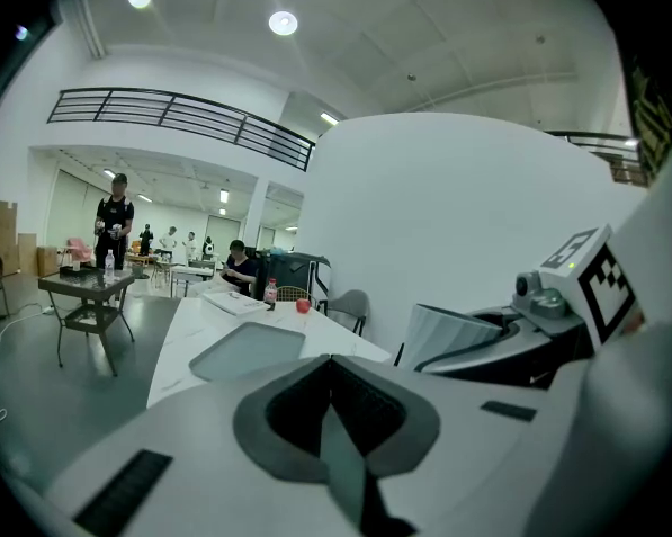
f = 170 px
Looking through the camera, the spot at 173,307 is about 1.928 m away.
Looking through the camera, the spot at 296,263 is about 1.666 m away.
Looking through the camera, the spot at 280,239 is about 5.448 m away.
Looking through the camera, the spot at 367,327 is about 1.676 m away.
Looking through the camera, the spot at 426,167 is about 1.420 m away.
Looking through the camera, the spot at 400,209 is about 1.599 m away.
